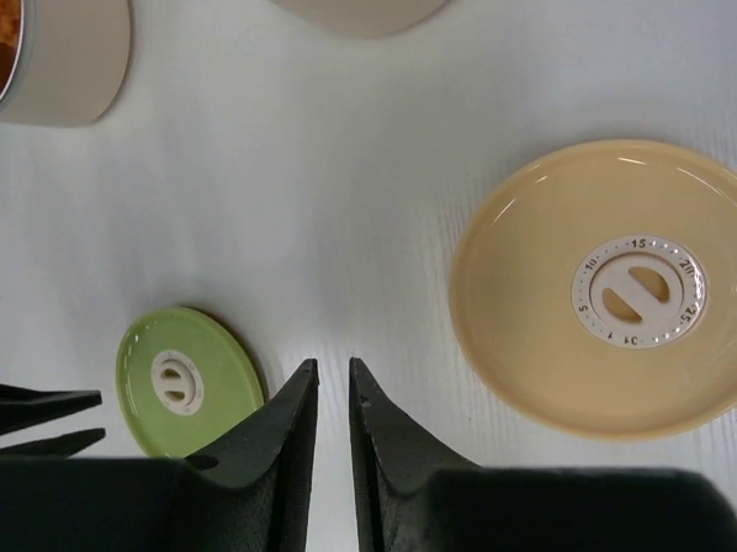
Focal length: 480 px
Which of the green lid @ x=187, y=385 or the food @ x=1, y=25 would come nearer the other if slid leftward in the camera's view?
the green lid
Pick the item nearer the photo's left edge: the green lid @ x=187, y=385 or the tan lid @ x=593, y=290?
the green lid
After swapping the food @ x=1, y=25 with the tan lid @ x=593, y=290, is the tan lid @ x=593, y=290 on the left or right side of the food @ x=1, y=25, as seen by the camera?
left
